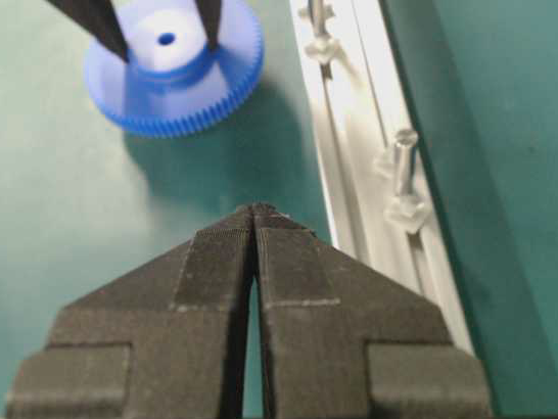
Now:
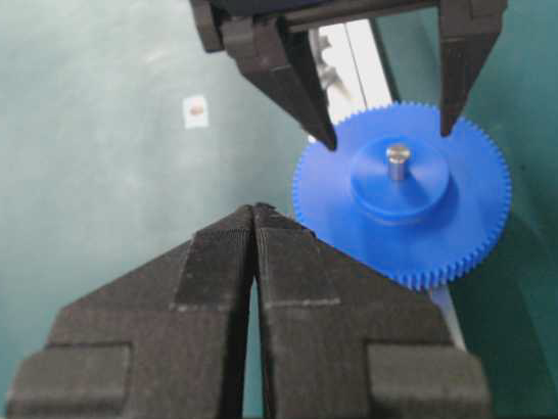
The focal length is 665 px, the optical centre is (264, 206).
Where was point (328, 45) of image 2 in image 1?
[332, 15]
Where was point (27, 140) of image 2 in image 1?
[15, 108]
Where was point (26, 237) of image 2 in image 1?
[15, 211]
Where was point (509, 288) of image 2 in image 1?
[514, 277]
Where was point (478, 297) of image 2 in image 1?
[482, 285]
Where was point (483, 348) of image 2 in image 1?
[486, 339]
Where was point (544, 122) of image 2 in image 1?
[555, 101]
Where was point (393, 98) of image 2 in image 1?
[399, 72]
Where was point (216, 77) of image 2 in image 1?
hidden
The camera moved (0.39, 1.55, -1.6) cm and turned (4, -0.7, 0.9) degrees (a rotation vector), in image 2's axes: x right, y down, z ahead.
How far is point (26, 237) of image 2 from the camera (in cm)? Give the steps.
Match in image 1: (15, 211)
Lens distortion: small
Corrected for the turn = (15, 211) rotated by (-4, 0.7, -0.9) degrees = (24, 261)
Shift in y = 261 - 237 = 24 px
Pixels from centre = 261 - 206 = 55 px
Depth = (focal length · move down - pixels from centre · move ahead) / shift = (665 · 1.55 - 55 · (-1.6)) / 24 = (1030.75 - (-88)) / 24 = 1118.75 / 24 = 46.6 cm
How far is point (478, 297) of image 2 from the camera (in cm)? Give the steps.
Match in image 1: (482, 285)
Lens distortion: small
Corrected for the turn = (482, 285) rotated by (-4, 0.7, -0.9) degrees = (495, 329)
Shift in y = 329 - 297 = 32 px
Pixels from centre = 329 - 206 = 123 px
Depth = (focal length · move down - pixels from centre · move ahead) / shift = (665 · 1.55 - 123 · (-1.6)) / 32 = (1030.75 - (-196.8)) / 32 = 1227.55 / 32 = 38.4 cm
